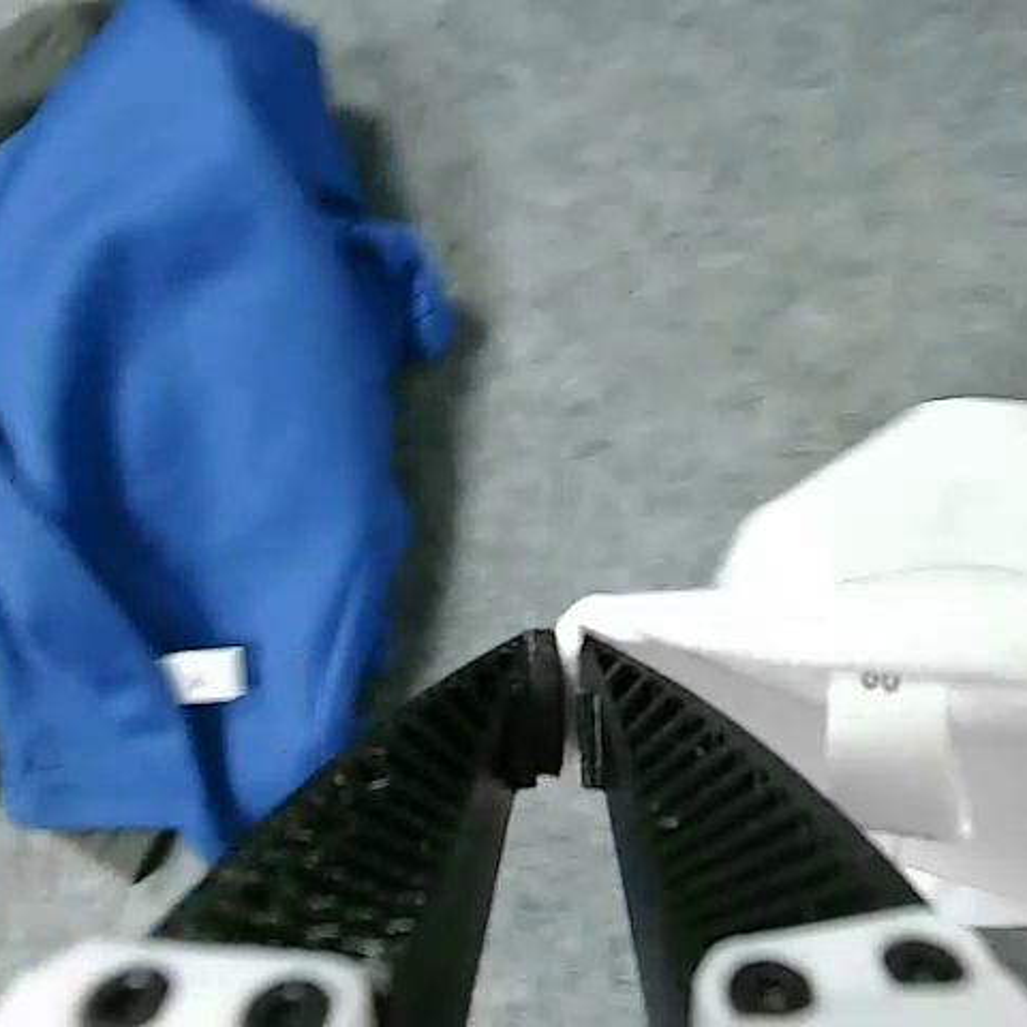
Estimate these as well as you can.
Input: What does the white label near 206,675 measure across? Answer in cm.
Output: Somewhere near 1.4 cm.
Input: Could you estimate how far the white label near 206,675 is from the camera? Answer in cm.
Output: Approximately 24.3 cm.
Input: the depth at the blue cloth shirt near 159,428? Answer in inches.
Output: The camera is 9.7 in from the blue cloth shirt near 159,428.
